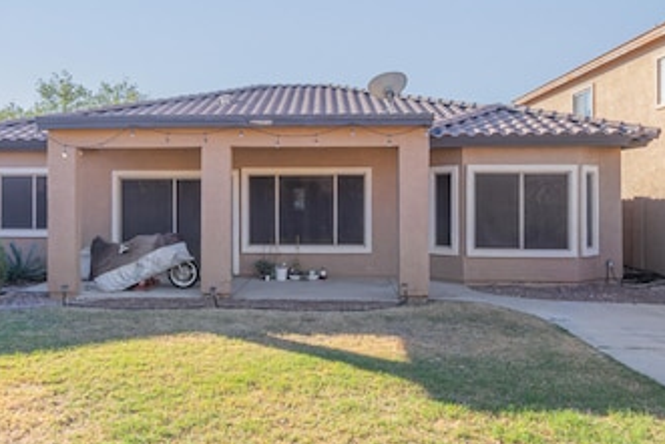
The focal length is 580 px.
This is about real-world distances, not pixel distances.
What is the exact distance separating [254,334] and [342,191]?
608 centimetres

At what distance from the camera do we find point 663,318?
10.4m

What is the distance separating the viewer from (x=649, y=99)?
1784 centimetres

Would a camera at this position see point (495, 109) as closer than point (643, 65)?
Yes

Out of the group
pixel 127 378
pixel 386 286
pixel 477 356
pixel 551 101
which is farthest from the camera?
pixel 551 101

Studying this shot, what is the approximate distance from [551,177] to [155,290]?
8.84m

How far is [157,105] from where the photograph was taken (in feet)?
41.7

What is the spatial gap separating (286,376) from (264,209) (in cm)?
773

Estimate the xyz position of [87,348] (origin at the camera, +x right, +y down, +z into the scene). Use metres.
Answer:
(-3.16, 1.60, 7.46)

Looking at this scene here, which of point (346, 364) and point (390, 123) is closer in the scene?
point (346, 364)

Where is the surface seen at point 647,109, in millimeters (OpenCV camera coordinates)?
(9447, -3448, 17991)

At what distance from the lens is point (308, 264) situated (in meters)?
13.9

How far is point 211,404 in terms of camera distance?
568cm

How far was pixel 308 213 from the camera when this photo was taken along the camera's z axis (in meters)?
13.9

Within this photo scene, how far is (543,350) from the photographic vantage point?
792 centimetres

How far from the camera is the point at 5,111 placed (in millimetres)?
39359

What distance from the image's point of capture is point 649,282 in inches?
557

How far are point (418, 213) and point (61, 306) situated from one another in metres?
6.62

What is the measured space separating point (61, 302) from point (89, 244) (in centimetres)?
326

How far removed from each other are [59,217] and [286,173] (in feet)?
17.0

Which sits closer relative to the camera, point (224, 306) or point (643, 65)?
point (224, 306)

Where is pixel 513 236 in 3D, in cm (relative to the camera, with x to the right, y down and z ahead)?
(396, 27, 1324)

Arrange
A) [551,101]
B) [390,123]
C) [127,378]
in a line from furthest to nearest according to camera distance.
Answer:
1. [551,101]
2. [390,123]
3. [127,378]
